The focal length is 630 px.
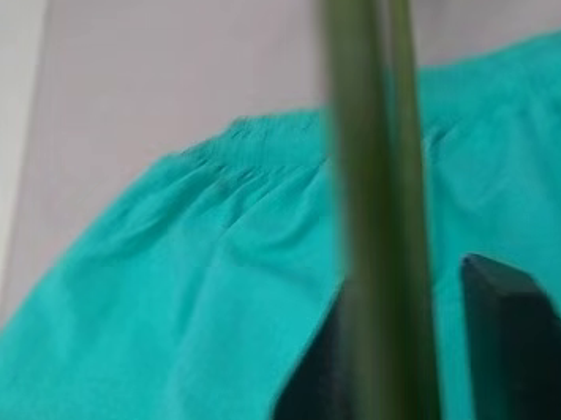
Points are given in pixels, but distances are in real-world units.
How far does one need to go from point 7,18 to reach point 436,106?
1.391 ft

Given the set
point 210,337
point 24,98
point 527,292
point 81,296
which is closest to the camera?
point 527,292

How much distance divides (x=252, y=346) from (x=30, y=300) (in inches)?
4.47

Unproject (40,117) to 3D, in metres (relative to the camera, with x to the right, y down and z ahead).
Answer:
(-0.151, -0.058, 0.421)

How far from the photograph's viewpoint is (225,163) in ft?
0.87

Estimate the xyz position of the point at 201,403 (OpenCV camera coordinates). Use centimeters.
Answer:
(-2.6, 6.5, 21.0)

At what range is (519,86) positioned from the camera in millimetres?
220

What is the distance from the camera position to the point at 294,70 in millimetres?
320

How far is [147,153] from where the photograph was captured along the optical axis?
345 mm

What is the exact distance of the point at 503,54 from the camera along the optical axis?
229 mm

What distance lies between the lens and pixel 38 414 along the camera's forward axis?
0.832ft

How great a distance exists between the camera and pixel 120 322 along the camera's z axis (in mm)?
260

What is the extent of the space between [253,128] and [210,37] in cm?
12.6

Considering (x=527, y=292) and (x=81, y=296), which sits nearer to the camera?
(x=527, y=292)

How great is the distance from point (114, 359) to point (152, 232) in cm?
5.3

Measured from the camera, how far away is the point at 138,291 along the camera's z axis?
26.3cm

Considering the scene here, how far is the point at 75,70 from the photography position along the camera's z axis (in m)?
0.43

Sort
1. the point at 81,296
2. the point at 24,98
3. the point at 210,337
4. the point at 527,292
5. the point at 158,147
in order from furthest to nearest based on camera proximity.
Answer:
1. the point at 24,98
2. the point at 158,147
3. the point at 81,296
4. the point at 210,337
5. the point at 527,292

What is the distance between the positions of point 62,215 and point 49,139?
0.07 m

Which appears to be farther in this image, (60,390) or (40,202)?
(40,202)

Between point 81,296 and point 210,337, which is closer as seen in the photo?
point 210,337

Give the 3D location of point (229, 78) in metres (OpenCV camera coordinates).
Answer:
(-0.026, -0.071, 0.343)

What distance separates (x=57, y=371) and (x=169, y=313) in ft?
0.17
